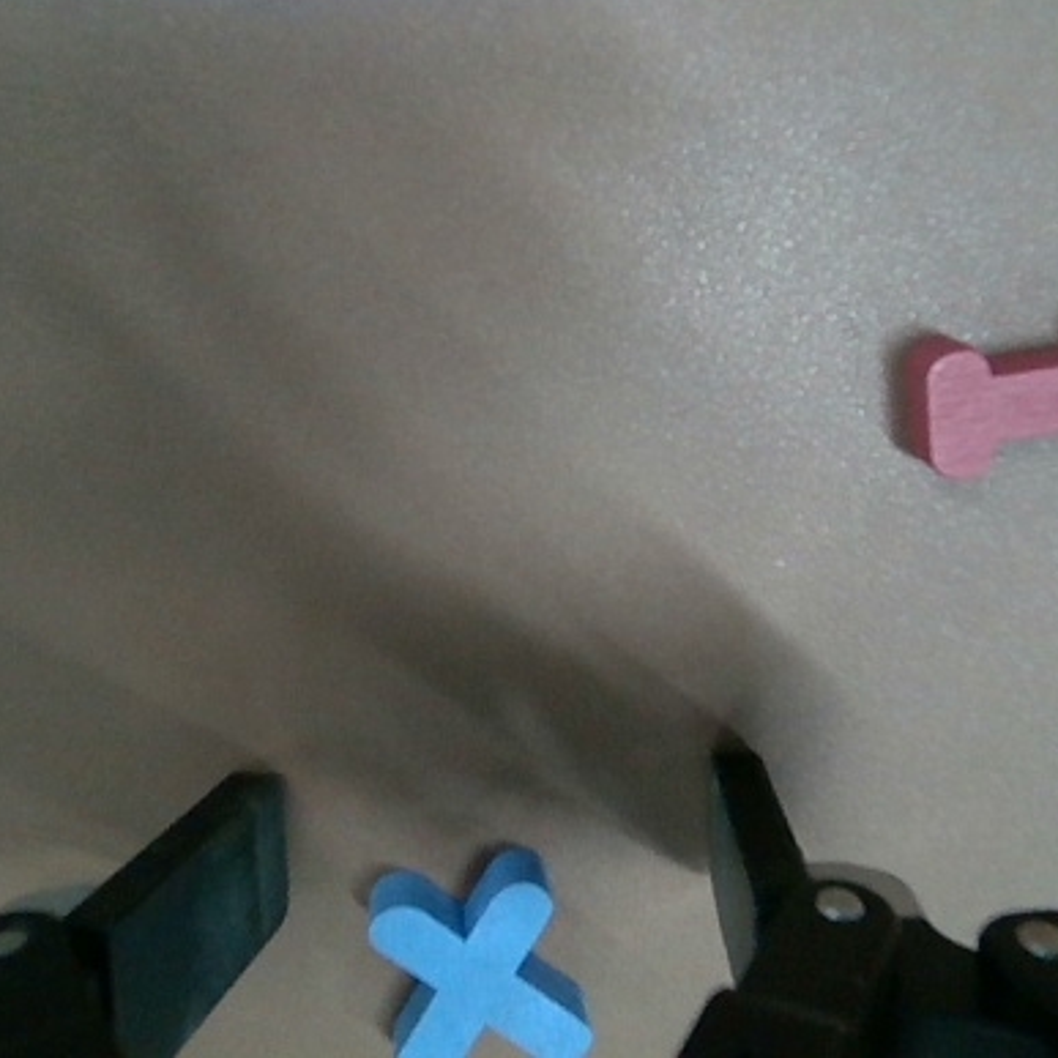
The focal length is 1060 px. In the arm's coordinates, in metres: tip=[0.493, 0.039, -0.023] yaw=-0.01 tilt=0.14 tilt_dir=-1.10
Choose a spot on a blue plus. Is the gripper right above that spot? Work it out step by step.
Blue plus: at (471, 950)
Spot straight below the gripper: (489, 791)
Gap right in the image ~ -0.003 m
Gap up in the image ~ -0.009 m
Image right, in the arm's axes = (cos(yaw), sin(yaw)) = (cos(-0.01), sin(-0.01)) = (1.000, -0.010)
Image up, in the arm's axes = (-sin(yaw), cos(yaw)) = (0.010, 1.000)
Move = gap right * image right + gap up * image up = -0.003 * (1.000, -0.010) + (-0.009) * (0.010, 1.000) = (-0.003, -0.009) m
Goal = tip + move = (0.493, 0.039) + (-0.003, -0.009) = (0.490, 0.030) m
Length of the move = sqrt((-0.003)**2 + (-0.009)**2) = 0.009 m
Lined up (within 0.02 m)? 0.009 < 0.02, so yes
